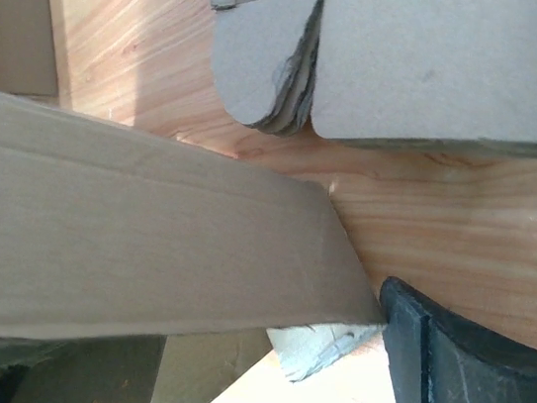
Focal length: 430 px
Question: Where is the cardboard at pixel 515,72 left-right relative to the gripper fingers, and how far?
A. left 5 centimeters
B. right 5 centimeters
Answer: B

